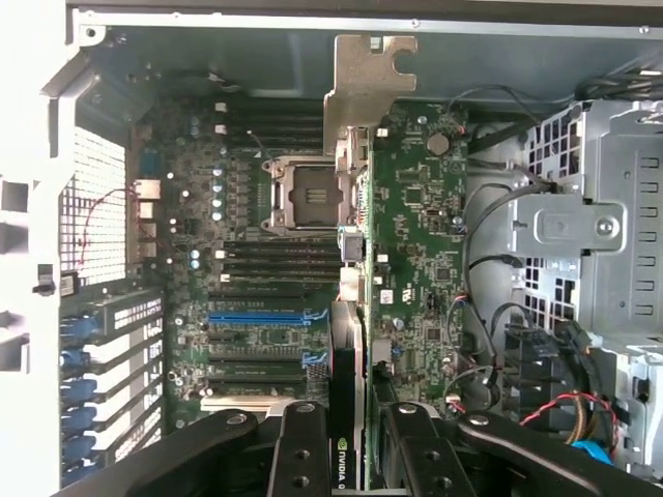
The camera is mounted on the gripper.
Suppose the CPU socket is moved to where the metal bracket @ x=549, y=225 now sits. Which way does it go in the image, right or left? right
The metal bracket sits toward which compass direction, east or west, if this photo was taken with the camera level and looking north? east
